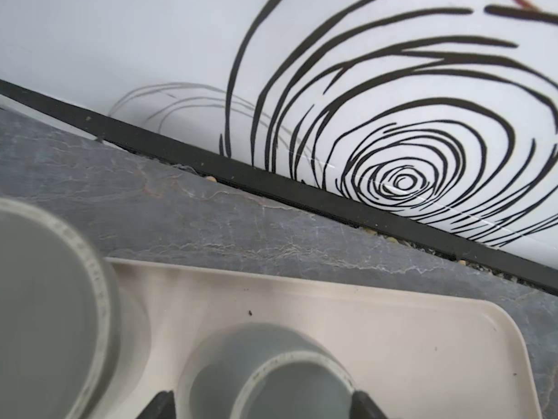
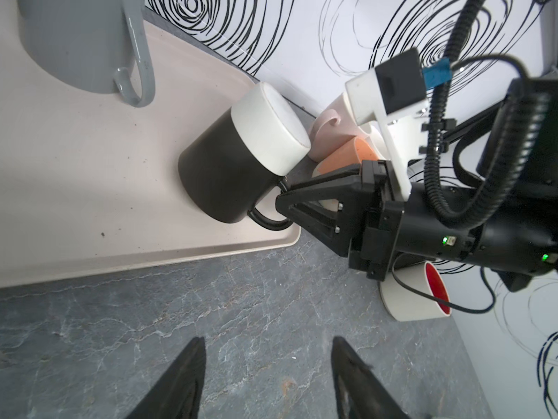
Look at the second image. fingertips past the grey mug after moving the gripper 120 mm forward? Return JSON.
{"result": false}
